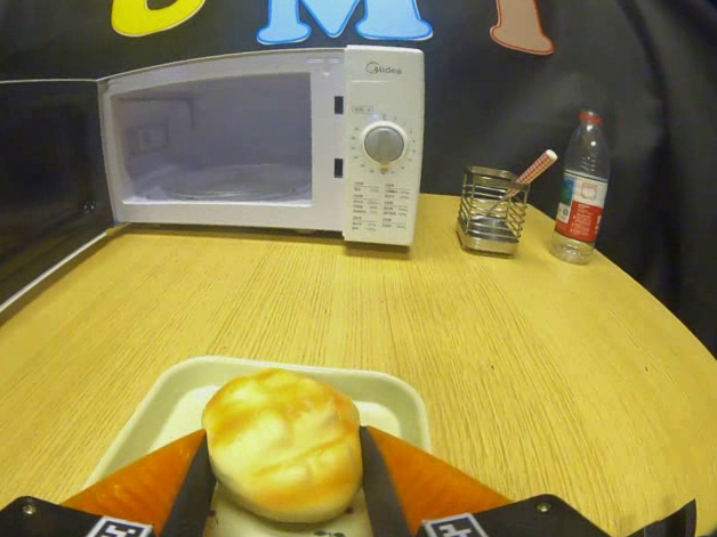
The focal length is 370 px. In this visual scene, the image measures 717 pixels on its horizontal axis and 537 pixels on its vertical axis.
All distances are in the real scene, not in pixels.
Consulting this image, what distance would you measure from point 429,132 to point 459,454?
0.636 metres

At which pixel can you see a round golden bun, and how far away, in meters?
[284, 445], 0.117 meters

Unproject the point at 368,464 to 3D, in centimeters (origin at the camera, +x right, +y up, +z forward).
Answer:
(0.7, -8.3, 12.2)

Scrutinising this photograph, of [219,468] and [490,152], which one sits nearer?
[219,468]

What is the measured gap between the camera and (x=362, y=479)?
12.2 centimetres

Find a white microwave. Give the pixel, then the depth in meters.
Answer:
[381,148], 0.341 meters

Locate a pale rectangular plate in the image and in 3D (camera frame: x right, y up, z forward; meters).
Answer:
(387,405), at (0.019, -0.088, 0.199)

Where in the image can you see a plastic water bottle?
[580, 192]

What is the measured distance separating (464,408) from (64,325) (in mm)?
324

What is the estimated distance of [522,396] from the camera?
0.228 meters

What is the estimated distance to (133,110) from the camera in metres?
0.346

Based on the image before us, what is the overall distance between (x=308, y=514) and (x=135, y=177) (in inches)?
17.92

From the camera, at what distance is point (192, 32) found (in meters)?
0.568

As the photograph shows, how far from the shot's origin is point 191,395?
0.190 meters

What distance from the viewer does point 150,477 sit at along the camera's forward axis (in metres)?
0.088

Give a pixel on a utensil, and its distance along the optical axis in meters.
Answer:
(493, 209), 0.420 meters

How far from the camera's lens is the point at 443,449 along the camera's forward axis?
0.609 feet

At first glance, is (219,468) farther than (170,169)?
No

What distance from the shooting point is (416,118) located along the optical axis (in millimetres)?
327

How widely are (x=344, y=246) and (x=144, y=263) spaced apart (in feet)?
0.728

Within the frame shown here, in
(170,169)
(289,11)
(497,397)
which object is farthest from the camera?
(289,11)

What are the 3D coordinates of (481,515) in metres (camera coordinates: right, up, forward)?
(0.035, -0.069, 0.070)
